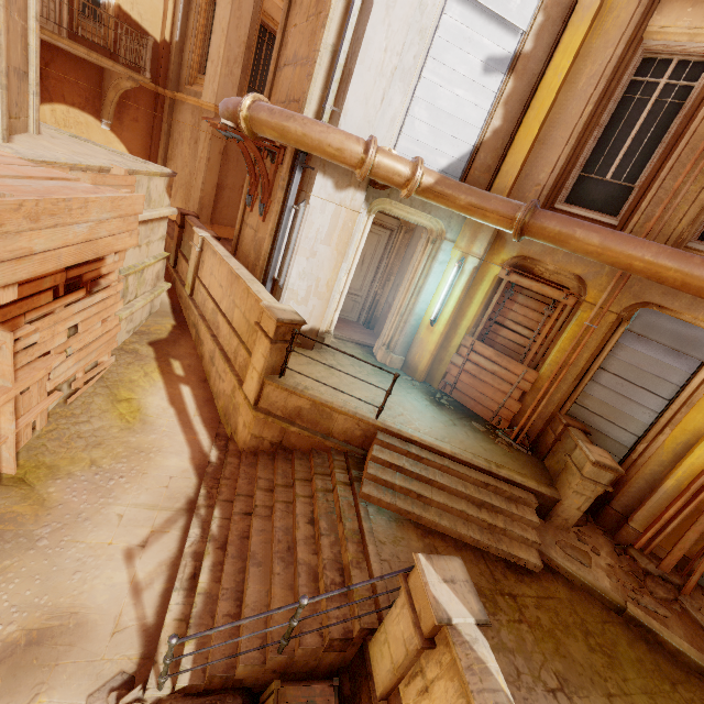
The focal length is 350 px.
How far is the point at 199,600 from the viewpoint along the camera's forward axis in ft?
15.2

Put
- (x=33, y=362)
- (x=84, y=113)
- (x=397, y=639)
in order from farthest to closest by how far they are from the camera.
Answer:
(x=84, y=113) → (x=33, y=362) → (x=397, y=639)

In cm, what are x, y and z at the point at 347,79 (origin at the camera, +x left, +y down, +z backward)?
(9, -478, -618)

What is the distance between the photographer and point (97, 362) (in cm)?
782

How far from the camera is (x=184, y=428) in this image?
7.53 meters

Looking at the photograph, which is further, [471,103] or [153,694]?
[471,103]

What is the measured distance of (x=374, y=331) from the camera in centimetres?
1077

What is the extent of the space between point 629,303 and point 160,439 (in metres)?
9.18

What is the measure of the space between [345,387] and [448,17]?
22.1 feet

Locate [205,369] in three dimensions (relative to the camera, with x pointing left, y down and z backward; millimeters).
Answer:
(3797, 441, -9102)

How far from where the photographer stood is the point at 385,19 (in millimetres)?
5773

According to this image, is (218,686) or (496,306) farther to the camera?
(496,306)

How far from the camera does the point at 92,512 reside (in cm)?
546

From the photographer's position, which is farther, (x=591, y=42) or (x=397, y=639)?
(x=591, y=42)

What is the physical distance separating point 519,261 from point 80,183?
7367 millimetres

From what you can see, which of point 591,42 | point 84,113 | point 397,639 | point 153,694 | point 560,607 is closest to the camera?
point 397,639

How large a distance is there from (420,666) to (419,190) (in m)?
6.71

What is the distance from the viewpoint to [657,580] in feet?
19.1

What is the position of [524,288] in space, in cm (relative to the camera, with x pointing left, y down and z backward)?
(-361, -133, -738)

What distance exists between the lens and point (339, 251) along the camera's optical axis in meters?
7.20

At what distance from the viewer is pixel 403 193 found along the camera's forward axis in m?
6.54

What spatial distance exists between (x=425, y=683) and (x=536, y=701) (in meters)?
1.68

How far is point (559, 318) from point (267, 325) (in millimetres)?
5695
